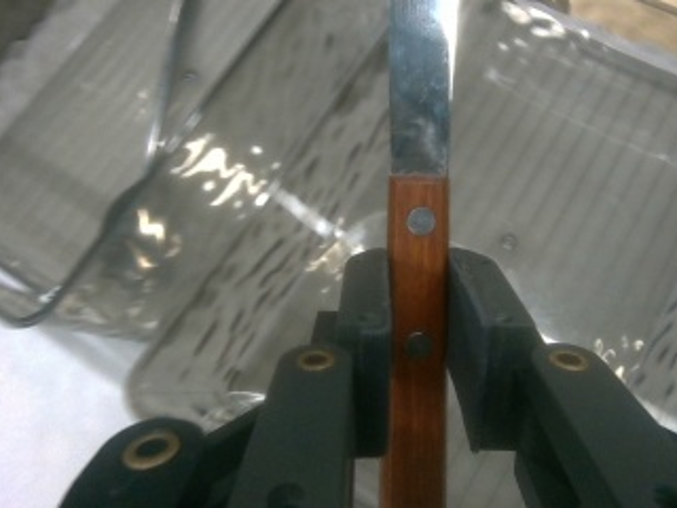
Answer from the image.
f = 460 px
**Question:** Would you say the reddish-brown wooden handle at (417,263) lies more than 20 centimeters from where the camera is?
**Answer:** nope

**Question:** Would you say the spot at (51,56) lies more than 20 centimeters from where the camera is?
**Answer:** yep

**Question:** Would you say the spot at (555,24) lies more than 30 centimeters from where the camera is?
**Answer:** nope

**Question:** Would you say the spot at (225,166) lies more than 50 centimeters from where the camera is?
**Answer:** nope

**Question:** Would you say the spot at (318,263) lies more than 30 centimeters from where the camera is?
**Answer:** nope

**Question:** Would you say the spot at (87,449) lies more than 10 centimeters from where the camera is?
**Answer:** yep

